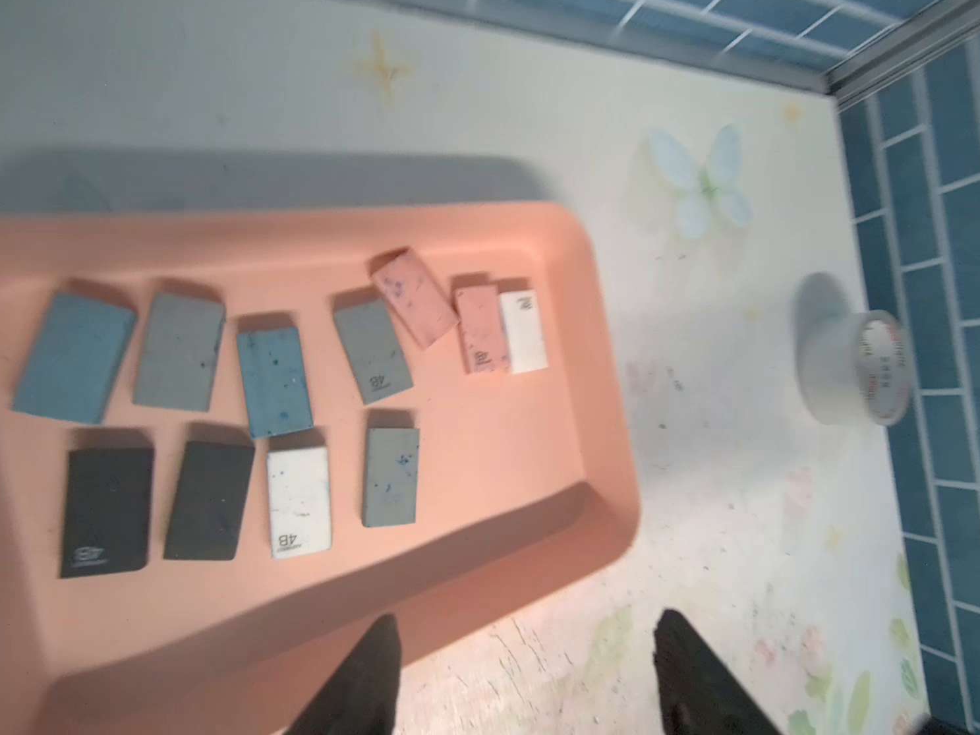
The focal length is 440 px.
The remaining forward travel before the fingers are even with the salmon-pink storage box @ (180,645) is 52 mm.
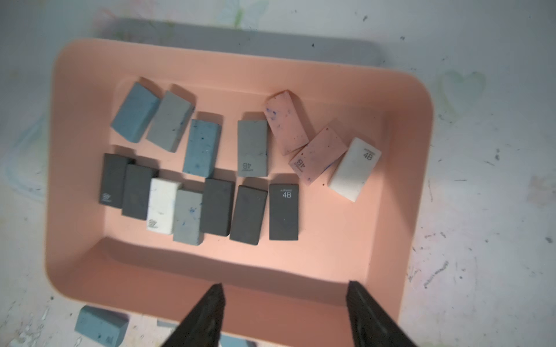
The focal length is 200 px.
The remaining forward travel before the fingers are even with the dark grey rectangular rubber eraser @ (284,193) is 79 mm.
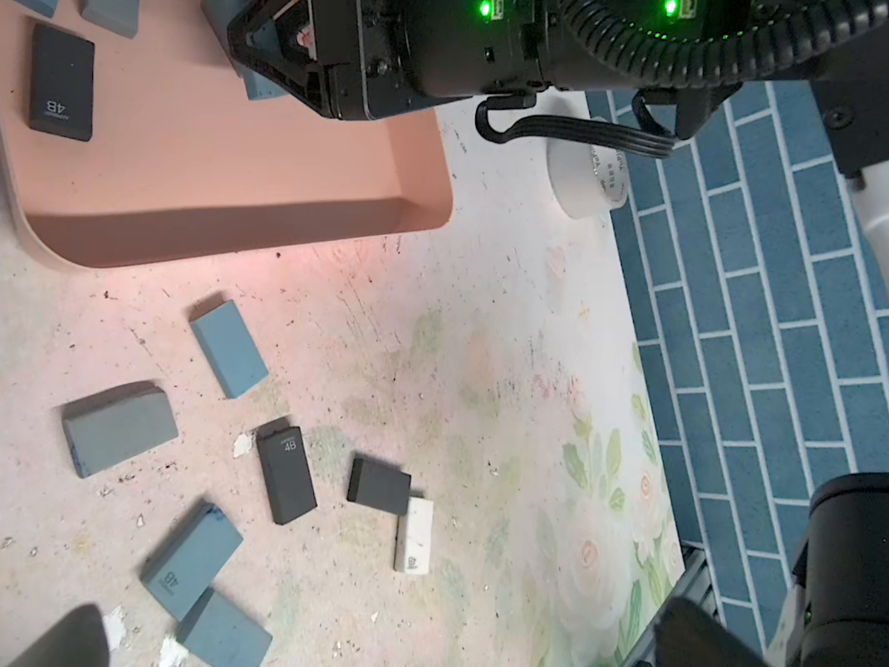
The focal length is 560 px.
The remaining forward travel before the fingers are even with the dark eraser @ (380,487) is 203 mm.
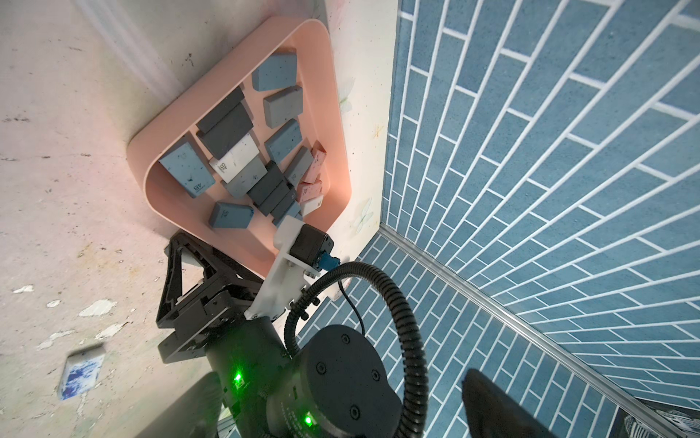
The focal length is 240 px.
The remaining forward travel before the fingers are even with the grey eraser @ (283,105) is 208 mm.
